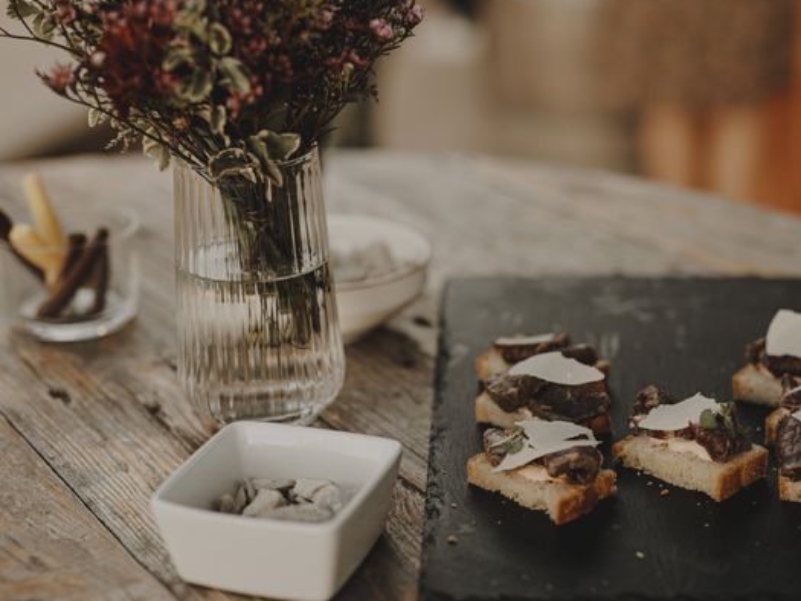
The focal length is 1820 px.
How long is it, the bread slice @ (543, 491)? [m]
about 0.067 meters
Is the glass vase @ (257, 295) more than 0.1 meters wide, edge to edge?
no
How wide does the square ceramic bowl @ (270, 537) measure? [m]
about 0.079 meters
Give me the longest visible dimension of the glass vase @ (257, 295). [m]
about 0.119 meters
Can you estimate how long the toast slice @ (691, 466) is? [m]
about 0.071 meters
Give your best guess for how wide the cinnamon stick @ (75, 276) is. [m]
about 0.011 meters
Give the 3D distance separating the square ceramic bowl @ (270, 537) and the toast slice @ (691, 466). [m]
about 0.209 meters
